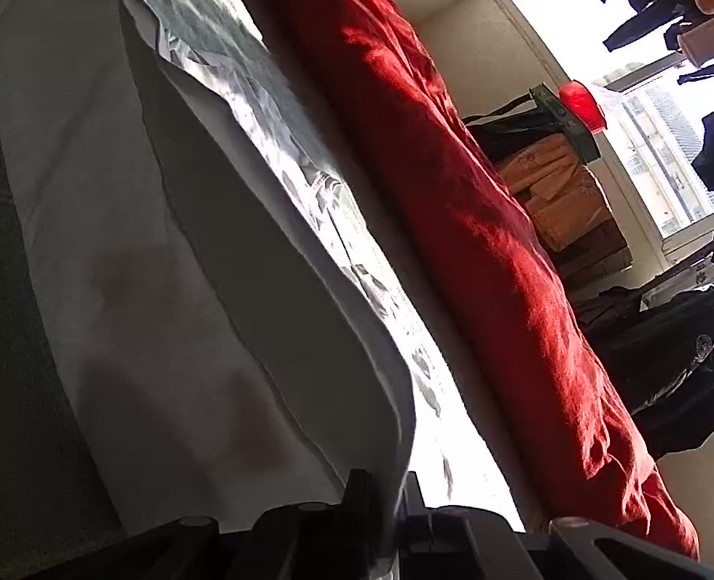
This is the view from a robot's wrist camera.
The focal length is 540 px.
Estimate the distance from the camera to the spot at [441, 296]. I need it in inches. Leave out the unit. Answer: 28.4
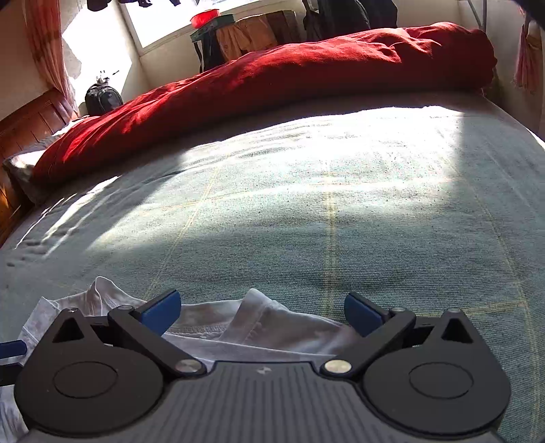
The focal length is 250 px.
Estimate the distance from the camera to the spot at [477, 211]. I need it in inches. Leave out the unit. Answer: 6.9
